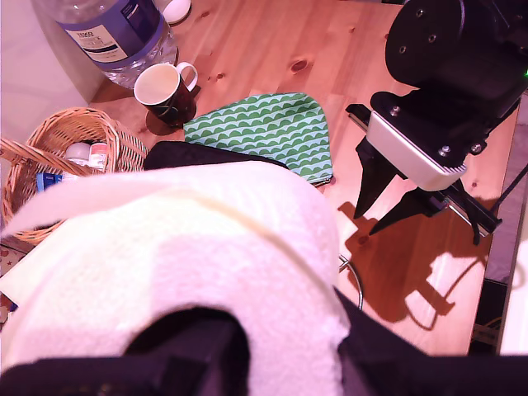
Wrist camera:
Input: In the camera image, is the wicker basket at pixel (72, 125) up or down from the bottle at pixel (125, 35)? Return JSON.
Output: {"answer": "down"}
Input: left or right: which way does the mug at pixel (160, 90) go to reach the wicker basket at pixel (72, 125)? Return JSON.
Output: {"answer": "left"}
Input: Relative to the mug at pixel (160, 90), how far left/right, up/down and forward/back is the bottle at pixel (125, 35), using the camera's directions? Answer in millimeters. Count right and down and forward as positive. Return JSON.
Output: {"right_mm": -47, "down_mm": -80, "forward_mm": -28}
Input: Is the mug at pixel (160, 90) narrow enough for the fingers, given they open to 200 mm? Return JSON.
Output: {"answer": true}
